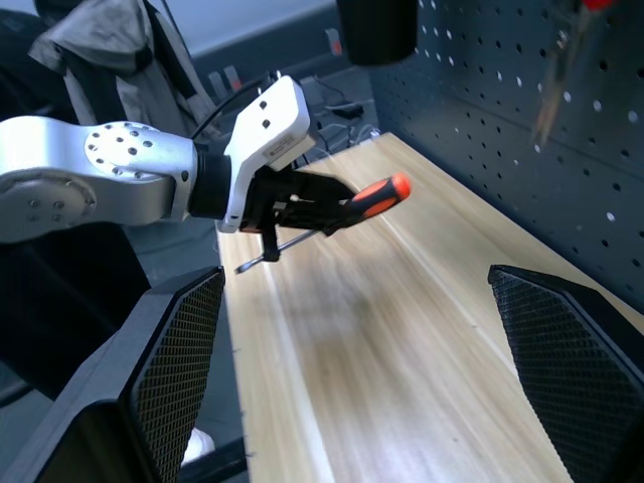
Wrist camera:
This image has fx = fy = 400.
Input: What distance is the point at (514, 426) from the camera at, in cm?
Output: ~25.0 cm
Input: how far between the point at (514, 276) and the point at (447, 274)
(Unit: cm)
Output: ~28.1 cm
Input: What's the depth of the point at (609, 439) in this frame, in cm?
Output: ~6.3 cm
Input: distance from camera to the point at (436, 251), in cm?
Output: ~39.0 cm
